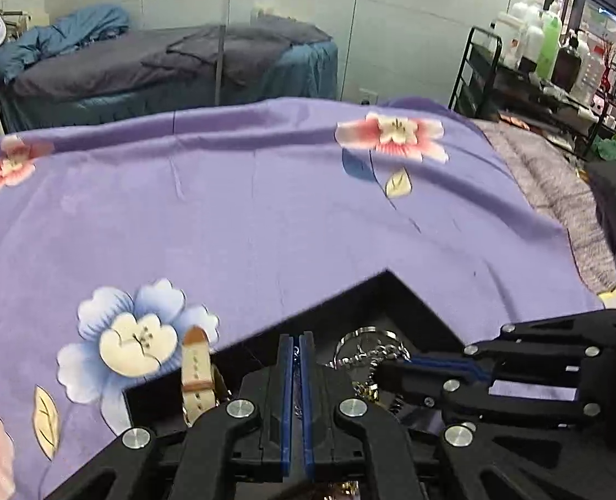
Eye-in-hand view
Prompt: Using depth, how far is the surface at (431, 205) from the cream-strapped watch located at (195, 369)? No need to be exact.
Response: 29 centimeters

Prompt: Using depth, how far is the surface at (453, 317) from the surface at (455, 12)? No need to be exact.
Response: 128 centimeters

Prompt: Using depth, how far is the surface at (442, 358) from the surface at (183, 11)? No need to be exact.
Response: 181 centimeters

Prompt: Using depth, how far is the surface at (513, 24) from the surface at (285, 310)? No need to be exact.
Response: 96 centimeters

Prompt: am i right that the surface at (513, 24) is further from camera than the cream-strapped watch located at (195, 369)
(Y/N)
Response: Y

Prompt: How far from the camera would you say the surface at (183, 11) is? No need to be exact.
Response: 128 centimeters

